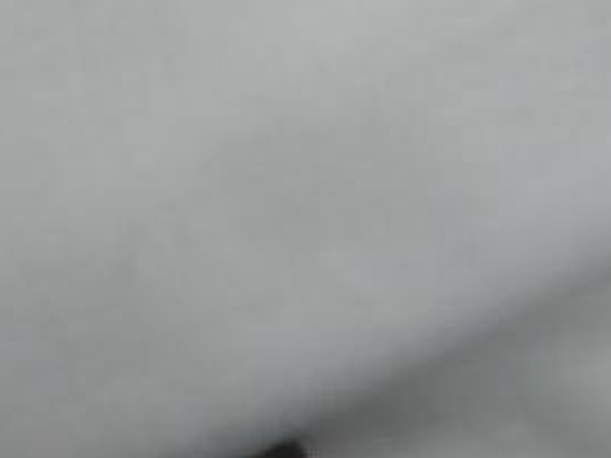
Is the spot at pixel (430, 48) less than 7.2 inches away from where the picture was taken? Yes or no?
Yes
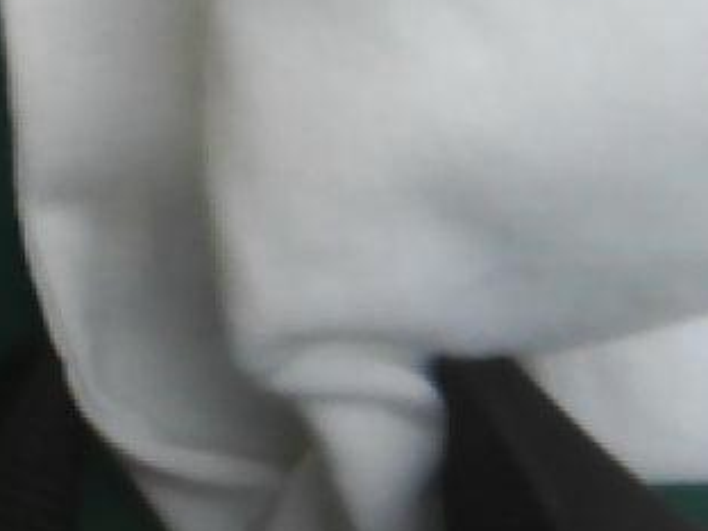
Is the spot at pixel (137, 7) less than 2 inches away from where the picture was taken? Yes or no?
No
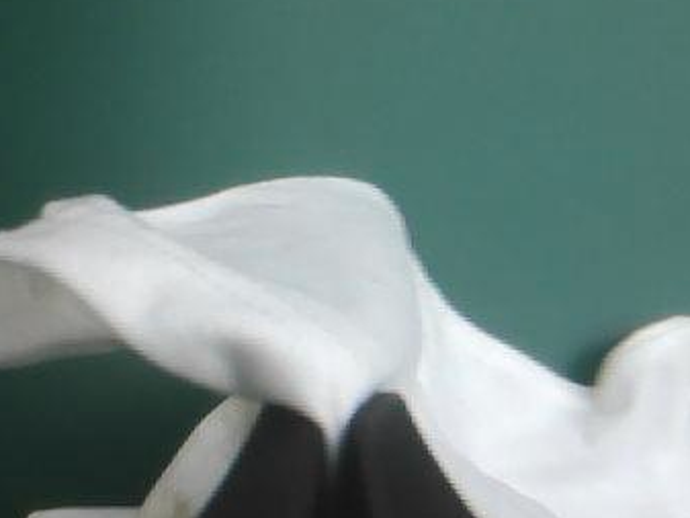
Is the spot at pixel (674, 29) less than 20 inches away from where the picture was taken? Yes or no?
Yes
